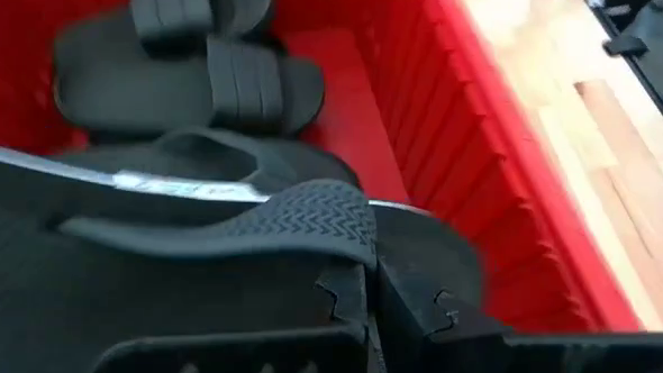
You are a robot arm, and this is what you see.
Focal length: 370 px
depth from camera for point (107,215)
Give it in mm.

116 mm

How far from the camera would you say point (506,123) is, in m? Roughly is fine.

0.23 m

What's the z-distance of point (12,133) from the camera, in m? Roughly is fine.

0.35 m

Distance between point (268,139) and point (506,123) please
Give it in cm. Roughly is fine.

23 cm

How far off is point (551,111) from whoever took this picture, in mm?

490 mm

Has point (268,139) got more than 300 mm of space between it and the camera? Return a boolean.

true

